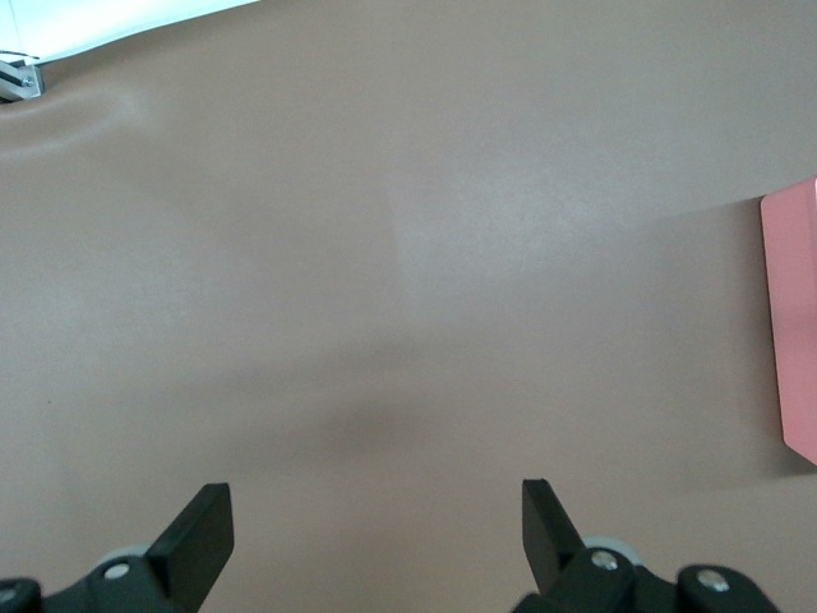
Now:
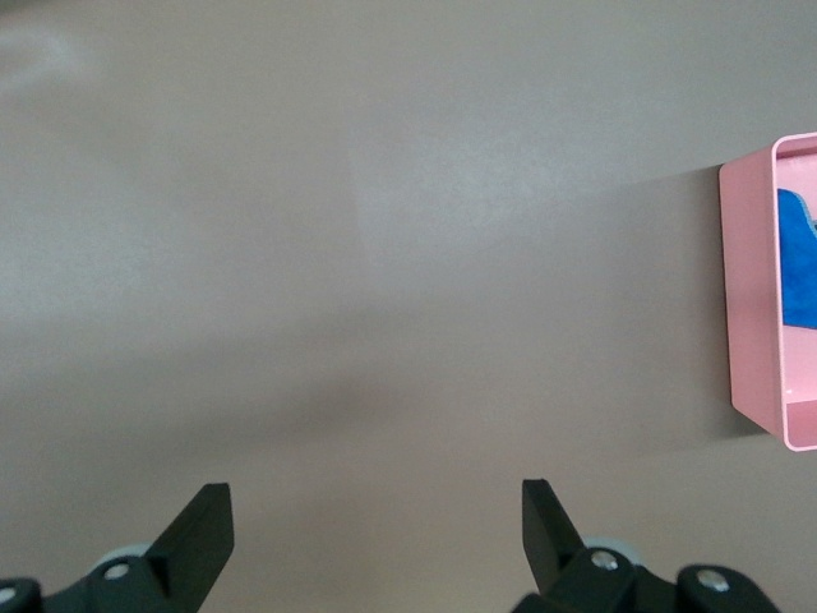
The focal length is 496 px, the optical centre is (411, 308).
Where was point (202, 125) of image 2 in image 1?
[252, 167]
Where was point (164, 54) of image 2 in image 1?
[219, 103]
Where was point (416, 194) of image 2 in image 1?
[455, 229]
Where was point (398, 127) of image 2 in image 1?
[437, 165]
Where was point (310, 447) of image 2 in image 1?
[350, 476]
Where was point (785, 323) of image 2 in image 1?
out of view
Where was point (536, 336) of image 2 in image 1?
[575, 368]
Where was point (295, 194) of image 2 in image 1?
[338, 230]
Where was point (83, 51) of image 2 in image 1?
[148, 103]
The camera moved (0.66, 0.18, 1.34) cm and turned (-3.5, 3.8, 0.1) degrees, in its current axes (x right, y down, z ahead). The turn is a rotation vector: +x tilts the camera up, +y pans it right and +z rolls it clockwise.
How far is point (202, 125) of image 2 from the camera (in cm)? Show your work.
In image 1: (252, 167)
Lens distortion: small
Corrected for the turn = (252, 167) rotated by (3.5, -3.8, -0.1) degrees = (211, 130)
Shift in x = 211 − 202 = 9 px, too small to triangulate
Depth by eye ≈ 57.8 cm
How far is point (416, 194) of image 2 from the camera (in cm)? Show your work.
In image 1: (455, 229)
Lens distortion: small
Corrected for the turn = (455, 229) rotated by (3.5, -3.8, -0.1) degrees = (422, 198)
Shift in x = 422 − 416 = 6 px, too small to triangulate
Depth by eye ≈ 58.3 cm
